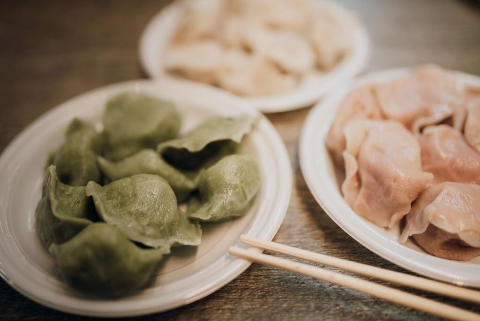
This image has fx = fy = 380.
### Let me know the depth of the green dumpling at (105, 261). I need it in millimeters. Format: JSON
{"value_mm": 233}

